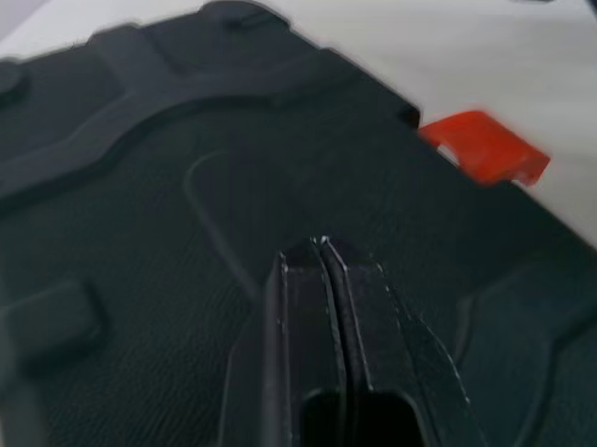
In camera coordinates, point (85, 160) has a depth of 5 inches.
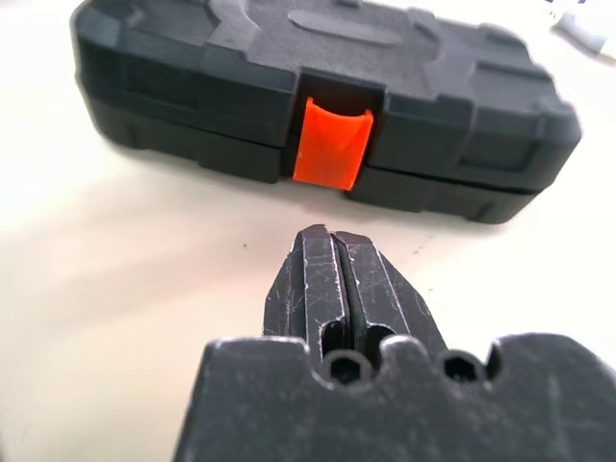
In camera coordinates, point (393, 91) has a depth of 6 inches.
